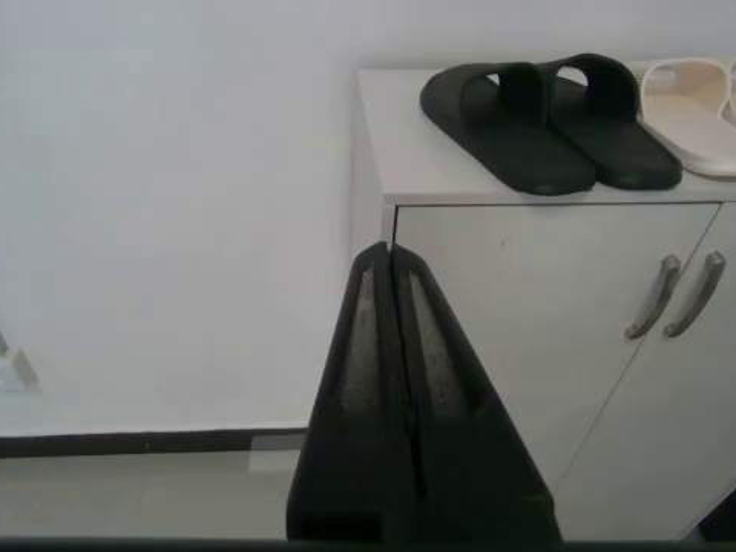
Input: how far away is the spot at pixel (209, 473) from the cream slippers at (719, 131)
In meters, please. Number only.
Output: 0.891
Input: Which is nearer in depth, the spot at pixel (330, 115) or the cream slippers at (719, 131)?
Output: cream slippers at (719, 131)
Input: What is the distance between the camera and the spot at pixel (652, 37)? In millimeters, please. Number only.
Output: 564
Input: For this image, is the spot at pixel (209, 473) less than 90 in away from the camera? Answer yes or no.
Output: Yes.
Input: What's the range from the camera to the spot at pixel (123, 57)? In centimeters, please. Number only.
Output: 49.7
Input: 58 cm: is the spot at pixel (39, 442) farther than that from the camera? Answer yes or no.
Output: Yes.
